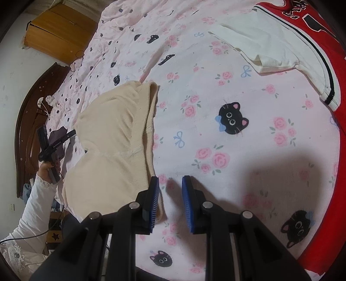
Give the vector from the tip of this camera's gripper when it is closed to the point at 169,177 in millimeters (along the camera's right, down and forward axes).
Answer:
(-1, -2, 7)

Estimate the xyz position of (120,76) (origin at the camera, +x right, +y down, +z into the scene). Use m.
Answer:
(-0.121, -0.169, 0.278)

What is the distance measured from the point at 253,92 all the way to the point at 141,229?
14.8 centimetres

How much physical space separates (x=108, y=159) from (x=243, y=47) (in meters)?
0.251

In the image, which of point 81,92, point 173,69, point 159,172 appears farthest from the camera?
point 81,92

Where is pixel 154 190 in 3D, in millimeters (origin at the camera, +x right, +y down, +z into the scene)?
(-12, 35, 98)

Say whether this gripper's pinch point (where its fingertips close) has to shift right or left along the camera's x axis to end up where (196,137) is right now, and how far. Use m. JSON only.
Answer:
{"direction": "right", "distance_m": 0.025}

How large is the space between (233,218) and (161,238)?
0.311 ft

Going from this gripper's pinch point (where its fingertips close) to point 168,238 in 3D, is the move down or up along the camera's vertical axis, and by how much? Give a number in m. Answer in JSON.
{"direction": "down", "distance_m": 0.064}

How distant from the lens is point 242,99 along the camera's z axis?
111mm

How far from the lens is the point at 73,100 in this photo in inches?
27.37

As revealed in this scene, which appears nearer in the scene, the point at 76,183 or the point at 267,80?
the point at 267,80

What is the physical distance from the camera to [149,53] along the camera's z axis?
23.4 centimetres

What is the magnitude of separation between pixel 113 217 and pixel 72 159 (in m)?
0.411

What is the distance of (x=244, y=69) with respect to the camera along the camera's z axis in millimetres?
115

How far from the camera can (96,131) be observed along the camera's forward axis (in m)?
0.257

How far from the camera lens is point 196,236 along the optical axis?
0.103 m

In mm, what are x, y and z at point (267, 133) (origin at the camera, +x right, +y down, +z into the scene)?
(83, -10, 90)

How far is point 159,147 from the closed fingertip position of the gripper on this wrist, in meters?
0.044

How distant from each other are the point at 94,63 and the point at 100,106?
2.011 ft

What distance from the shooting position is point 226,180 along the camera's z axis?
10.1cm

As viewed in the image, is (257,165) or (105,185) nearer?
(257,165)

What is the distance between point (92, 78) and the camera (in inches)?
20.19

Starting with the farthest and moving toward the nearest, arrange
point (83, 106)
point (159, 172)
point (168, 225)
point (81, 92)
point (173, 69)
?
point (81, 92), point (83, 106), point (173, 69), point (159, 172), point (168, 225)

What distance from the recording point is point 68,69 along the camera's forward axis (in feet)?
3.922

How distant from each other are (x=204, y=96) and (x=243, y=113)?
5.0cm
